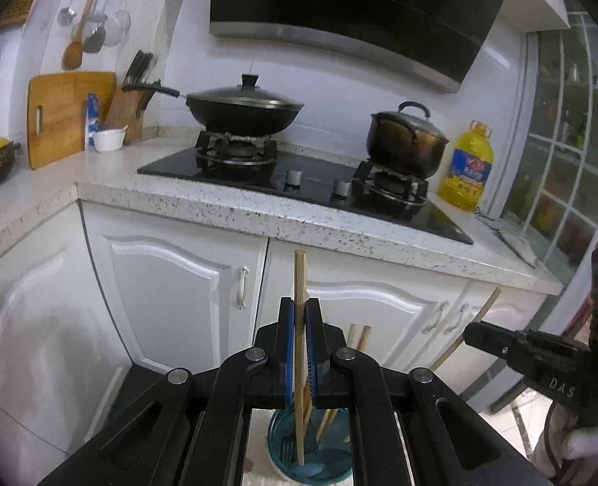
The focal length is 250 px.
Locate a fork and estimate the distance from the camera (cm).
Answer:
(287, 452), 21.9 cm

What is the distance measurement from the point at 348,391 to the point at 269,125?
605mm

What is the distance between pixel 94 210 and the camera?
39.9 centimetres

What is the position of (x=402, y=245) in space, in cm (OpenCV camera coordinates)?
(17.2, 0.3, 39.0)

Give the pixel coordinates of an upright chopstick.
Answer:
(300, 282)

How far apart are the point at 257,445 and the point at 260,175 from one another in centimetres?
50.8

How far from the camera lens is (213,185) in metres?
0.43

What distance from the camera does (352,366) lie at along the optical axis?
0.07 meters

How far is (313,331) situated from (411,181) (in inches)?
22.73

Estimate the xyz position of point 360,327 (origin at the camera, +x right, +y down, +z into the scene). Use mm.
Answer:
(137, 187, 523)

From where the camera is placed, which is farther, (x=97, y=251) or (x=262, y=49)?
(x=262, y=49)

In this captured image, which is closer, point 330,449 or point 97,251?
point 330,449

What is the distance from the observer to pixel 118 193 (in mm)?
360

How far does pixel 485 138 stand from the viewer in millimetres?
677

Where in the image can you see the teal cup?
(311,466)

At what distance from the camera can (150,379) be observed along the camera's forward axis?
692 mm

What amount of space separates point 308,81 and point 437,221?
25.23 inches

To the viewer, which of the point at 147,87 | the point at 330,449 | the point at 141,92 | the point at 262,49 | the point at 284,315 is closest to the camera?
the point at 284,315

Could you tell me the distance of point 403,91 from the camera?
2.451 ft

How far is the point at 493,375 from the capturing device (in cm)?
66.1
